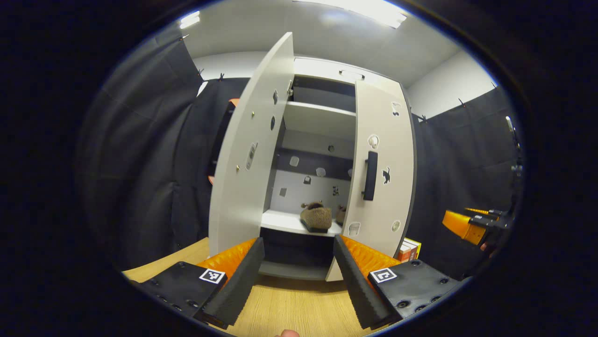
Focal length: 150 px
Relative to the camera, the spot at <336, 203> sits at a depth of 79.9 cm.
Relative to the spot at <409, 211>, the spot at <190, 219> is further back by 43.0 cm.
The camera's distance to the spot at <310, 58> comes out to 56.1 cm.
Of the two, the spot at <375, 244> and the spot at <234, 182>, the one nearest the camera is the spot at <234, 182>.
